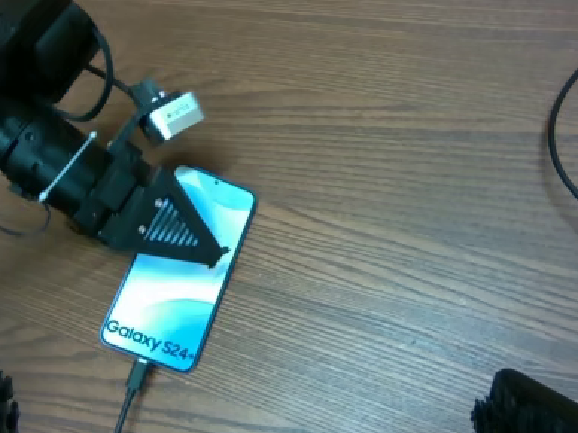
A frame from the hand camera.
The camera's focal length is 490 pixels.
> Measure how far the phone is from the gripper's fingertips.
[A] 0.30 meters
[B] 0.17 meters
[A] 0.30 meters
